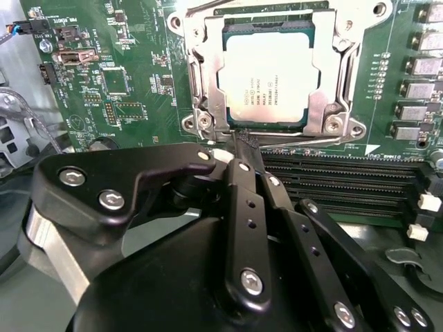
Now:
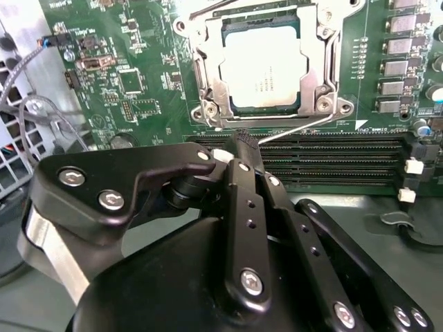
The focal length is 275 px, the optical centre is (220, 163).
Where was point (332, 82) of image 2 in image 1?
[345, 101]
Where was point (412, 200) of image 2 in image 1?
[424, 239]
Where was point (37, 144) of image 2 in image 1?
[8, 141]
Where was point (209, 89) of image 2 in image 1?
[204, 97]
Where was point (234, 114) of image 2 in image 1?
[231, 127]
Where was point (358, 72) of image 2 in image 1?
[375, 91]
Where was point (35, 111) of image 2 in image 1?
[7, 104]
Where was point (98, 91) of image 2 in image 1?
[78, 89]
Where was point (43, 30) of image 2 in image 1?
[18, 14]
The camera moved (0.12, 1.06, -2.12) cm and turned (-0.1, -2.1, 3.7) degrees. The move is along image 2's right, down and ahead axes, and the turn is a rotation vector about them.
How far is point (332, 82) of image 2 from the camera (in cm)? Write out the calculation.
In image 1: (345, 101)
Lens distortion: small
With the camera's turn undone = (345, 101) rotated by (0.1, 2.1, -3.7) degrees = (353, 91)
Disparity in x = 353 − 332 = 21 px
Pixels from centre = 353 − 220 = 133 px
Depth = (focal length × move right − pixels from centre × move ahead) / disparity = (275 × 0.12 − 133 × (-2.12)) / 21 = (33 − (-281.96)) / 21 = 314.96 / 21 = 15.0 cm
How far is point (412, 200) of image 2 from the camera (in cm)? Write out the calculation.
In image 1: (424, 239)
Lens distortion: small
With the camera's turn undone = (424, 239) rotated by (0.1, 2.1, -3.7) degrees = (445, 227)
Disparity in x = 445 − 412 = 33 px
Pixels from centre = 445 − 220 = 225 px
Depth = (focal length × move right − pixels from centre × move ahead) / disparity = (275 × 0.12 − 225 × (-2.12)) / 33 = (33 − (-477)) / 33 = 510 / 33 = 15.5 cm
